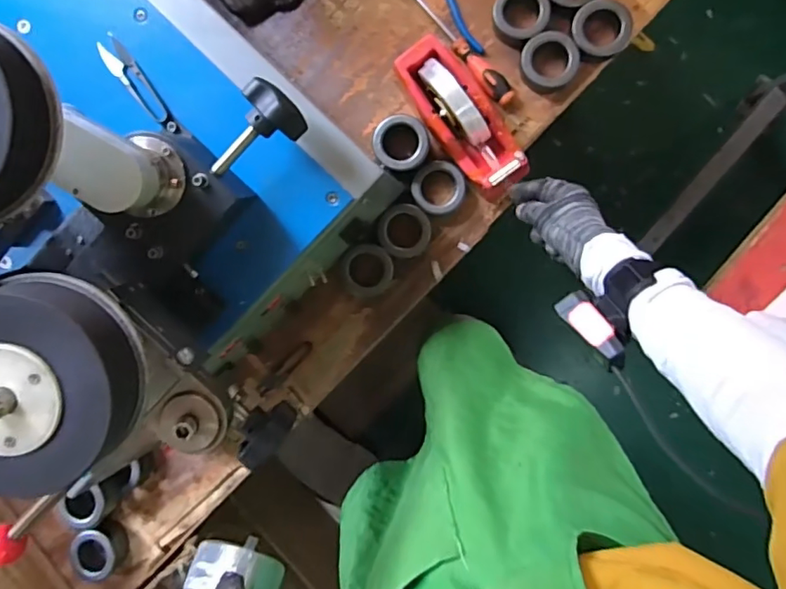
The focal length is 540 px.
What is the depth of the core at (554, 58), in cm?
68.1
